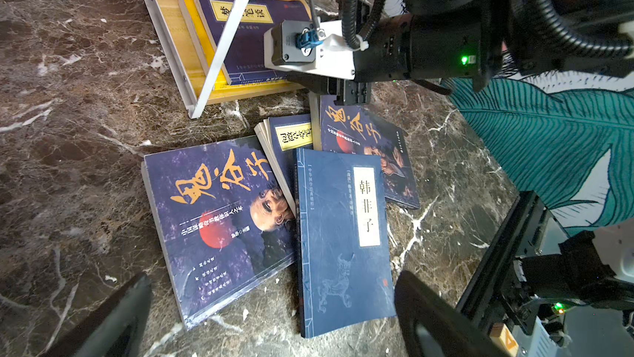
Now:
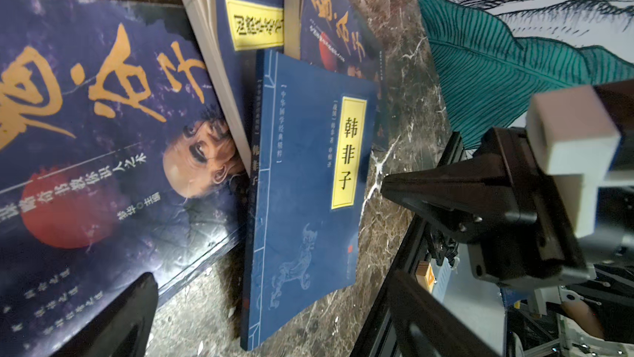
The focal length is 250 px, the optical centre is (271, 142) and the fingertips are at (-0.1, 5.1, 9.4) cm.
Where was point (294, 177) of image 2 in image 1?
[324, 219]
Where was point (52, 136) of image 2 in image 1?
[208, 197]
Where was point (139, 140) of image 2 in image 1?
[239, 199]
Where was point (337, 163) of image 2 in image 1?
[358, 212]
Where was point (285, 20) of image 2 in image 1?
[312, 129]
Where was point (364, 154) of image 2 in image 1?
[381, 206]
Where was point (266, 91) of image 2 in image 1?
[299, 169]
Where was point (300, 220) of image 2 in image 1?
[334, 250]
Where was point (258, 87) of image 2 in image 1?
[295, 167]
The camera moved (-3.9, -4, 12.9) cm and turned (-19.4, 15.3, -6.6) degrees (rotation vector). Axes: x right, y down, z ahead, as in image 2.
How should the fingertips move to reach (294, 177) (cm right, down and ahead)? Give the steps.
In image 1: (324, 219)
Lens distortion: small, but non-square pixels can throw off triangulation
Depth ~ 18.0 cm
Right of the camera = (x - centre x) * depth / focal length = (294 - 271) * 18.0 / 250 = 1.7 cm
Down from the camera = (y - centre y) * depth / focal length = (177 - 142) * 18.0 / 250 = 2.5 cm
From the fingertips = (right, down, depth) - fingertips = (1.7, 2.5, 18.0) - (-0.1, 5.1, 9.4) = (1.8, -2.6, 8.6) cm
Would closing now pinch that exact spot? no
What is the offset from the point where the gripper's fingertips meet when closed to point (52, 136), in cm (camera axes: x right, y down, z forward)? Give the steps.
In image 1: (208, 197)
Lens distortion: small
With the camera's turn undone = (208, 197) rotated by (19.4, -15.3, 6.6) degrees = (129, 100)
Shift in x = 129 - 52 = 77 px
Pixels from centre = 129 - 271 = -142 px
Depth = (focal length * move right - pixels from centre * move ahead) / shift = (250 * (-3.9) - (-142) * 12.9) / 77 = (-975 - (-1831.8)) / 77 = 856.8 / 77 = 11.1 cm
Right of the camera = (x - centre x) * depth / focal length = (52 - 271) * 11.1 / 250 = -9.7 cm
Down from the camera = (y - centre y) * depth / focal length = (136 - 142) * 11.1 / 250 = -0.3 cm
From the fingertips = (right, down, depth) - fingertips = (-9.7, -0.3, 11.1) - (-0.1, 5.1, 9.4) = (-9.6, -5.4, 1.7) cm
Would closing now pinch that exact spot? no
